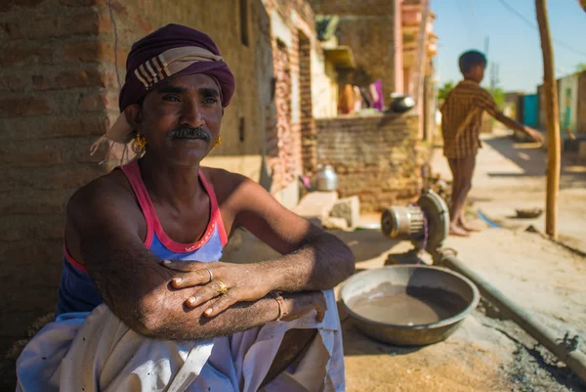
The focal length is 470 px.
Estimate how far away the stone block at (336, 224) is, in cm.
603.3
